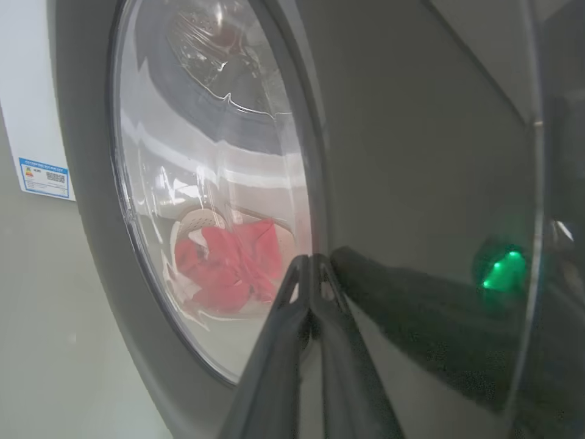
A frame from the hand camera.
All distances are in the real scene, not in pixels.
(1) What's the length of the vector from the point at [106, 354] to the point at [34, 400]? Answer in a sentence.
Solution: The actual distance between the point at [106, 354] and the point at [34, 400] is close to 127 millimetres.
(2) Compute the depth of the point at [1, 367] in camera coordinates. Tell me briefly.
Solution: The depth of the point at [1, 367] is 504 millimetres.
(3) distance camera the point at [116, 346]
Answer in a sentence.
Solution: The distance from the camera to the point at [116, 346] is 610 millimetres.
(4) How much is the distance from the point at [72, 364] to the point at [1, 367]? Answer in a sentence.
Solution: The actual distance between the point at [72, 364] and the point at [1, 367] is close to 104 millimetres.
(5) Say the depth of the point at [106, 354]. Answer in a sentence.
Solution: From the viewpoint of this photo, the point at [106, 354] is 595 millimetres away.
